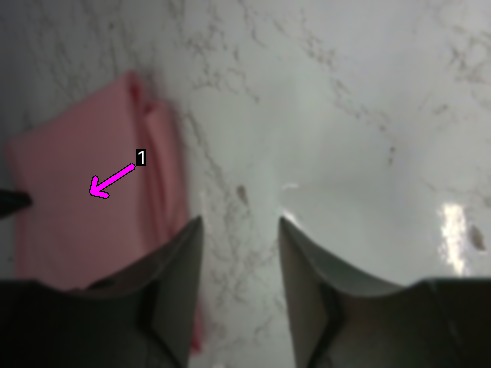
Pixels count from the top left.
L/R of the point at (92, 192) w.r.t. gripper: left
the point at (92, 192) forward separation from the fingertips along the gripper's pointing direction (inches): 3.3
